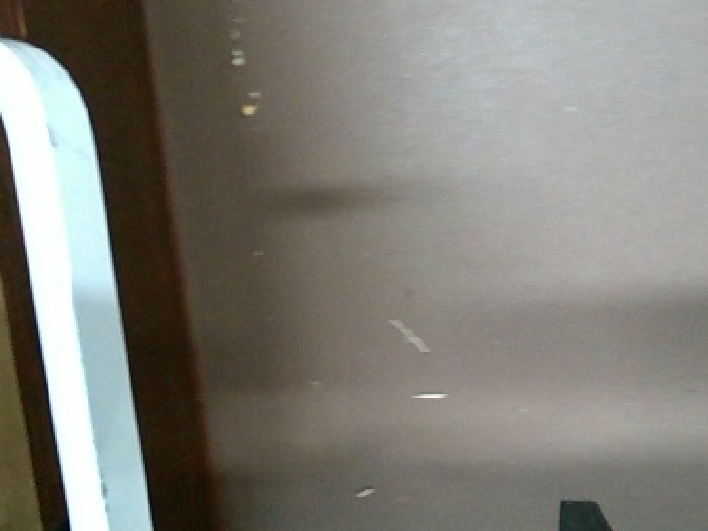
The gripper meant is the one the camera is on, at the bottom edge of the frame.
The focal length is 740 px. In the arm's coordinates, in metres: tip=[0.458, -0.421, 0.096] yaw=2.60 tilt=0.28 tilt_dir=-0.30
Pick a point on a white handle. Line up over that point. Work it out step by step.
White handle: at (39, 101)
Spot straight below the gripper: (441, 368)
Offset right in the picture ≈ -0.036 m
Offset up in the picture ≈ 0.091 m
Picture right, in the arm's axes = (cos(yaw), sin(yaw)) = (cos(2.60), sin(2.60)) = (-0.857, 0.516)
Picture up, in the arm's axes = (-sin(yaw), cos(yaw)) = (-0.516, -0.857)
Move = offset right · picture right + offset up · picture up = -0.036 · (-0.857, 0.516) + 0.091 · (-0.516, -0.857) = (-0.016, -0.097) m
Target = tip + move = (0.458, -0.421) + (-0.016, -0.097) = (0.442, -0.518) m
Distance to move = √((-0.016)² + (-0.097)²) = 0.098 m
Already lined up (within 0.02 m)? 0.098 ≥ 0.02, so no
